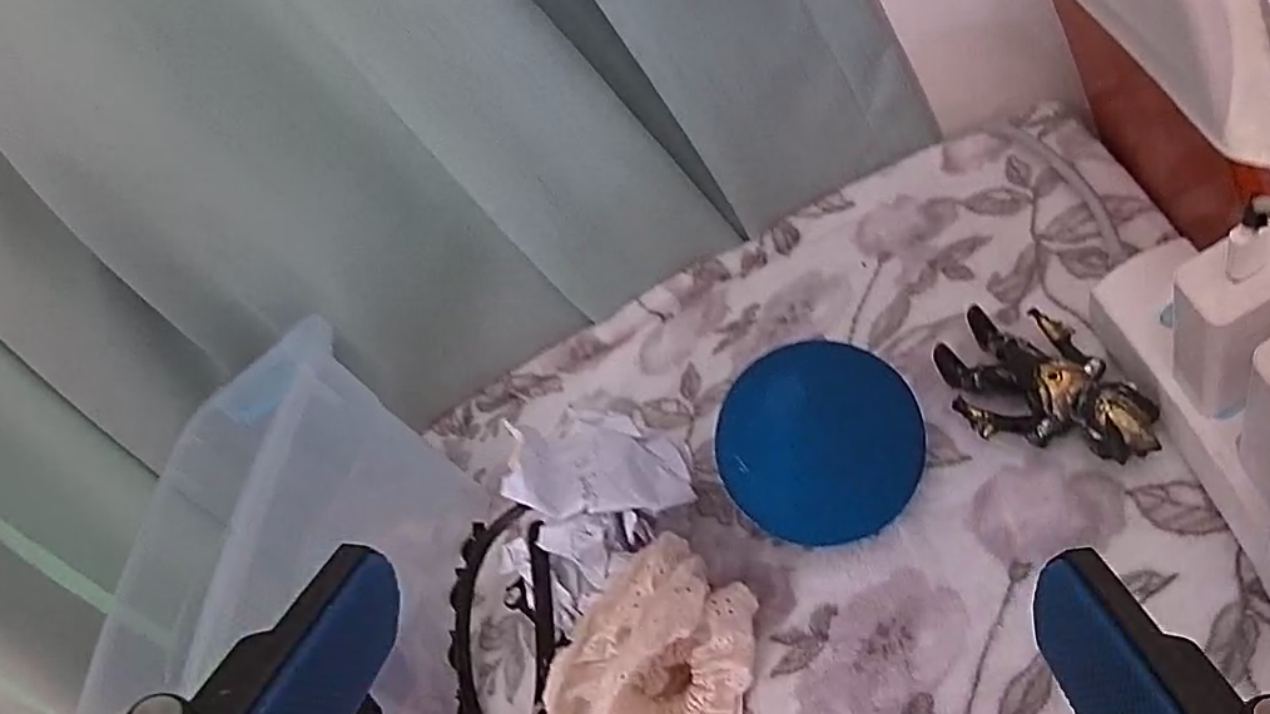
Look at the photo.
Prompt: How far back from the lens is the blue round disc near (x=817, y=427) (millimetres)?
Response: 270 millimetres

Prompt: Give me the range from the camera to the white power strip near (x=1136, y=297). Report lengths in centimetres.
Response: 26.7 centimetres

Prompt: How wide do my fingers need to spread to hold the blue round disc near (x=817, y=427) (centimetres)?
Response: 7.8 centimetres

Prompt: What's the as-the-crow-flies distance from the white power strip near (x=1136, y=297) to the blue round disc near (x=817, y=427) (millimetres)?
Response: 136 millimetres

